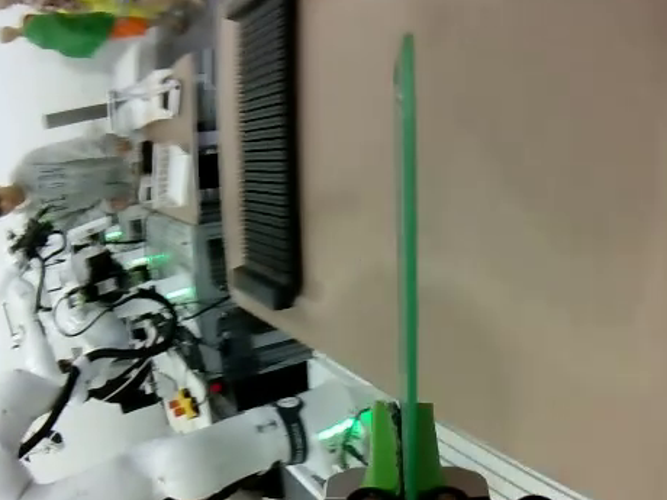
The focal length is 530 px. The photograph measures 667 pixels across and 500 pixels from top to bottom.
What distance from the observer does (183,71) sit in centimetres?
182.2

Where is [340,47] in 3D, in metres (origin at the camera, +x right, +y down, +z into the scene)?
(0.004, -0.247, 0.602)

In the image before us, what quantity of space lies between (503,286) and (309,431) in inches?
23.19

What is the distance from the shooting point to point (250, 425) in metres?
0.889

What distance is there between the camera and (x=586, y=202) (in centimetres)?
34.9

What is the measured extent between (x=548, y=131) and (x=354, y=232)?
0.297 meters

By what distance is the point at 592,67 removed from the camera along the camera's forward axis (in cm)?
32.7

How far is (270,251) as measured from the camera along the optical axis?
785 millimetres

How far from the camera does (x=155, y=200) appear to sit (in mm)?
2234

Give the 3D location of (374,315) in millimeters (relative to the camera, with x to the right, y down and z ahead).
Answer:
(48, 77, 608)

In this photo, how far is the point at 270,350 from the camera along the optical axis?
221.0 centimetres

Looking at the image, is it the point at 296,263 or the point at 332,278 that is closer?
the point at 332,278

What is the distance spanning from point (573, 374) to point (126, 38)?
500.9 centimetres

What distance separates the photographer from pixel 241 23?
0.791 meters

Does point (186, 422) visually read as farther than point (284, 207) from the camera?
Yes

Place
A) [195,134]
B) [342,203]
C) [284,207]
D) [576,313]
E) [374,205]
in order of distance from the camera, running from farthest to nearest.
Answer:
[195,134] > [284,207] > [342,203] > [374,205] > [576,313]

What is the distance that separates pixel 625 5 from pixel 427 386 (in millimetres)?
415
